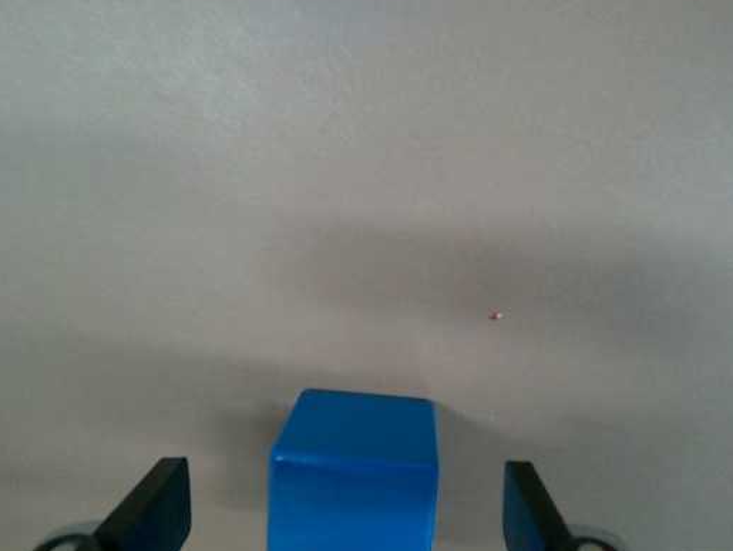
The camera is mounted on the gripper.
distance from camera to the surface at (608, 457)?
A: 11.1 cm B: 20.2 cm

B

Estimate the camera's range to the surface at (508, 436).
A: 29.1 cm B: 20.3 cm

B

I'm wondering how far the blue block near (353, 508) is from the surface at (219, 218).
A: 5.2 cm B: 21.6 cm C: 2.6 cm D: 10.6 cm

D

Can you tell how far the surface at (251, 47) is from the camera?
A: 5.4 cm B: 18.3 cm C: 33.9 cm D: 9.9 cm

B

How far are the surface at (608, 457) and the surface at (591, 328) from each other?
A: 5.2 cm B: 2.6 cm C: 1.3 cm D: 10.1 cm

A

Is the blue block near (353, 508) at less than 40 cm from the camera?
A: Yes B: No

A

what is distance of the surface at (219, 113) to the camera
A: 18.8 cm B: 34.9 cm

A

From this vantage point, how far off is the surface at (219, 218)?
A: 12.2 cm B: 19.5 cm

B

